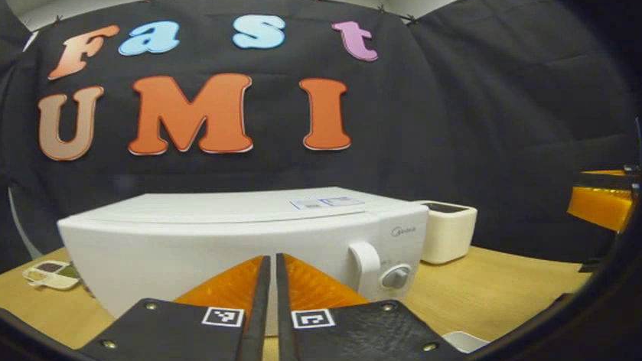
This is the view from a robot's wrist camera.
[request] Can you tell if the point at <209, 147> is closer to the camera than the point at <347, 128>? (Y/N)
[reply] Y
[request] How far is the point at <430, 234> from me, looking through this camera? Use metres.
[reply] About 0.473 m
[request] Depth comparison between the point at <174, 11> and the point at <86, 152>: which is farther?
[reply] The point at <174, 11>
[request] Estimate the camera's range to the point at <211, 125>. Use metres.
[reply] About 0.656 m
